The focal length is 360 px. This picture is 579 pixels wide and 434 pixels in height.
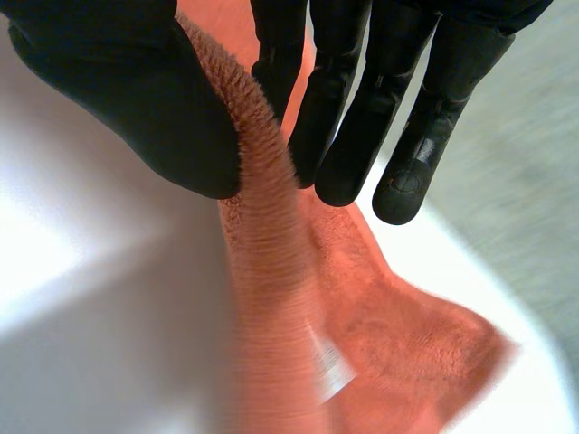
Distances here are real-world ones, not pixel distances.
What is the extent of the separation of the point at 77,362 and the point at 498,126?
0.643m

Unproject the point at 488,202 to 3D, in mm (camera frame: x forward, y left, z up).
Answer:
(608, -348, 19)

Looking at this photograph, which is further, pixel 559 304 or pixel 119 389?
pixel 559 304

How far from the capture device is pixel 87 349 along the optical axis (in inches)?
11.36

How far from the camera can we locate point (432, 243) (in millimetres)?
610

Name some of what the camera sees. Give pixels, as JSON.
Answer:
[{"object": "small white label", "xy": [331, 364]}]

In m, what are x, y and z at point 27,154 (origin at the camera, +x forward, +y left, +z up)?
(0.334, 0.245, 0.057)

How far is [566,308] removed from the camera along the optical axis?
0.593 m

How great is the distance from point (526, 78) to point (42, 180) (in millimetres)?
657

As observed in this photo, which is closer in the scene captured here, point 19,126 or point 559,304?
point 19,126

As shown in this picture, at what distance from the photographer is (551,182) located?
1.836 feet

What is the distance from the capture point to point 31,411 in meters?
0.253

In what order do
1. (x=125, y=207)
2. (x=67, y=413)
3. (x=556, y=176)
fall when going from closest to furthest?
(x=67, y=413) < (x=125, y=207) < (x=556, y=176)

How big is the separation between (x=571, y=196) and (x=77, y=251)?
67.8 centimetres

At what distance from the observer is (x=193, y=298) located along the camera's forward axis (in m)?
0.353

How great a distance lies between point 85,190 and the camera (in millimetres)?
346

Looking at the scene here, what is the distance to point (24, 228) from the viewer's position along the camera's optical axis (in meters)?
0.305

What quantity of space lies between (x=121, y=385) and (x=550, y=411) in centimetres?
58.0
